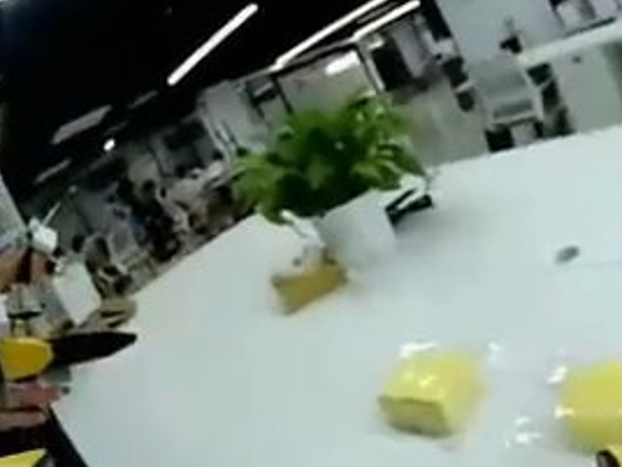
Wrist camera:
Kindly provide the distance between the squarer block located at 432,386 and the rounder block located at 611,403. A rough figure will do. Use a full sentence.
The segment joining the squarer block located at 432,386 and the rounder block located at 611,403 has a length of 18cm.
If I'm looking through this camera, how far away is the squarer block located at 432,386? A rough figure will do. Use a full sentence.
From where the picture was taken, the squarer block located at 432,386 is about 45cm away.
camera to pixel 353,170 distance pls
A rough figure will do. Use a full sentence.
Judging by eye, pixel 353,170 is 88cm from the camera.
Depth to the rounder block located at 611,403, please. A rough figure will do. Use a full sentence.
The distance from the camera to the rounder block located at 611,403 is 31cm.
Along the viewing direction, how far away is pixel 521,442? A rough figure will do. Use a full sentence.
The distance between the lens and pixel 521,442 is 37cm.
